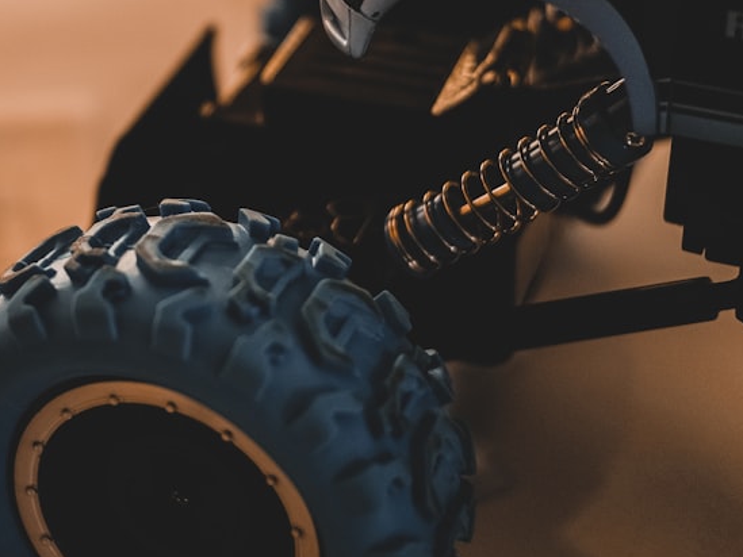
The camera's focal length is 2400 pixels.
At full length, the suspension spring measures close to 46 mm.
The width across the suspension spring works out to 12 mm.
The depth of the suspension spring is 410 mm.
